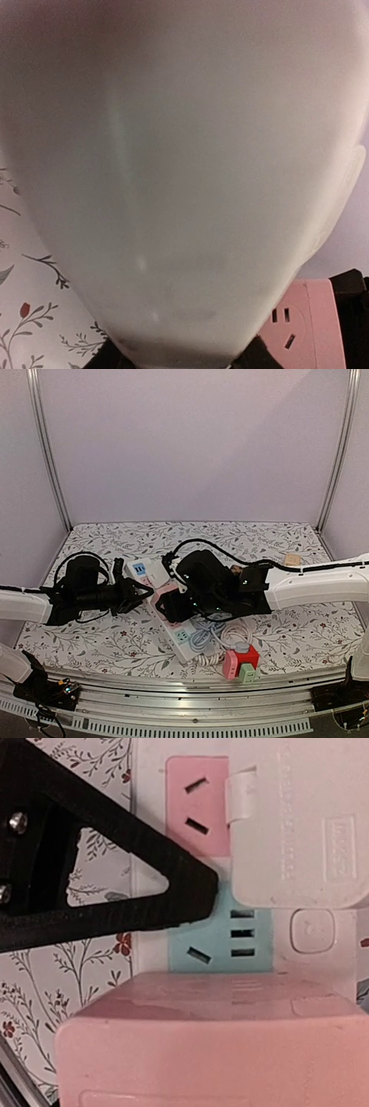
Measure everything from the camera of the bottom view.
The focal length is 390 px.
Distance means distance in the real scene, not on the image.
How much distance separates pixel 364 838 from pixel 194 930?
65 mm

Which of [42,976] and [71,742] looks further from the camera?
[71,742]

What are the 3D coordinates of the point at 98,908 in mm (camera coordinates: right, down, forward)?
(-26, -4, 116)

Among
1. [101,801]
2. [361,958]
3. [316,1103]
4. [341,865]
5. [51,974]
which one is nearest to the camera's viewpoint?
[316,1103]

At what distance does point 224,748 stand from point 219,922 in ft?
0.190

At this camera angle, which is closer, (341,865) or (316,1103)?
(316,1103)

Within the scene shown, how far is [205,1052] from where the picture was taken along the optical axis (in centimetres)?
6.3

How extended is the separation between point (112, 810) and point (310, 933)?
7.5 centimetres

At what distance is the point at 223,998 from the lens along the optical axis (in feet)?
0.271

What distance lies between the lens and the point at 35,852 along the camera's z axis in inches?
4.46

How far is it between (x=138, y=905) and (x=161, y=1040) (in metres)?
0.060

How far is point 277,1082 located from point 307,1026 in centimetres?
1.1

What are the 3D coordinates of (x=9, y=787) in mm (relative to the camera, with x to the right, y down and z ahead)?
(-51, -37, 98)

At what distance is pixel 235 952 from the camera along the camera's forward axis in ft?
0.414

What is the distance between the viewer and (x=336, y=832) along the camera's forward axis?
3.22 inches

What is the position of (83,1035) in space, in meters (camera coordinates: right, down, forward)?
(-0.018, 0.020, 0.065)

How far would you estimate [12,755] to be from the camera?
9.6cm

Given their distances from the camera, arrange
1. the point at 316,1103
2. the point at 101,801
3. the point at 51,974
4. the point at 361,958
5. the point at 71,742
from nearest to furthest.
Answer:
the point at 316,1103 < the point at 101,801 < the point at 361,958 < the point at 51,974 < the point at 71,742

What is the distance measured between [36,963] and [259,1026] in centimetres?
28.3

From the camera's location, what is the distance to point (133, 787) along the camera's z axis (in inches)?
4.78

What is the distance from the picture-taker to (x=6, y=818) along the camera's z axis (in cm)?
10.0

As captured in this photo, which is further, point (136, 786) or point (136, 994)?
point (136, 786)

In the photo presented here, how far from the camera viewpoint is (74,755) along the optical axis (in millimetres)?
386
